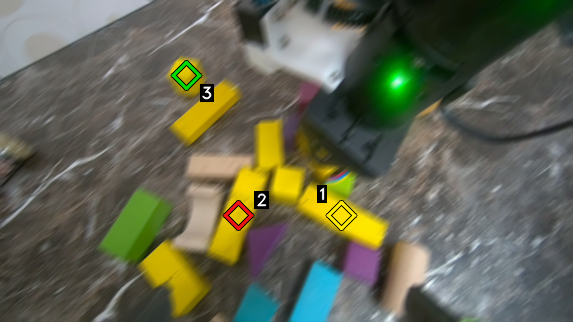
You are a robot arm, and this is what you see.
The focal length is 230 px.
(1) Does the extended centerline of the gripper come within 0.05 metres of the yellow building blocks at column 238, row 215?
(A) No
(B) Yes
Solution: (A) No
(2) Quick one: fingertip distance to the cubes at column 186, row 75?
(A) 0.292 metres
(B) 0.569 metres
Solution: (A) 0.292 metres
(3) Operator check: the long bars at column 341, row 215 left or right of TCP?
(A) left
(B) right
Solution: (B) right
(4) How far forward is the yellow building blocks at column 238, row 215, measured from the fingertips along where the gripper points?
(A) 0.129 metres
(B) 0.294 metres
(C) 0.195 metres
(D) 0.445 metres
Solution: (A) 0.129 metres
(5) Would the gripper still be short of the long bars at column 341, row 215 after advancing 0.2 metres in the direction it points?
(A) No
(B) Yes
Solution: (A) No
